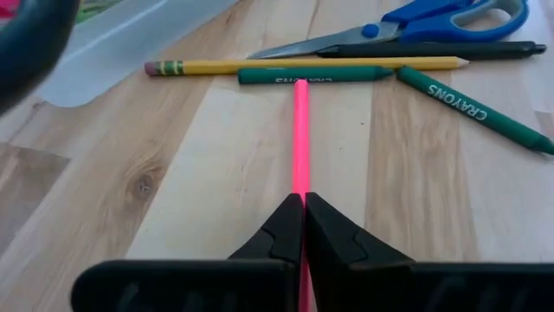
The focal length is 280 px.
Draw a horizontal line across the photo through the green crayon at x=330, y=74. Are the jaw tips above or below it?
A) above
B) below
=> B
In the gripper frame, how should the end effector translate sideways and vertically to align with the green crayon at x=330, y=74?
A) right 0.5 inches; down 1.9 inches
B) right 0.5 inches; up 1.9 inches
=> B
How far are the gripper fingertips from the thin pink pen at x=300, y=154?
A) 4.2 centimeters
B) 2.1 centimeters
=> B
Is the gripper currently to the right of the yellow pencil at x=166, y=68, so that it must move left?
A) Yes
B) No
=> A
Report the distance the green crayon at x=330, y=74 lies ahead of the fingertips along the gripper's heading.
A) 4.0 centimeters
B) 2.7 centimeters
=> A
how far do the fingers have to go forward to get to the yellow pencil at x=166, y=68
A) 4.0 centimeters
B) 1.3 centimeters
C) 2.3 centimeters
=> A
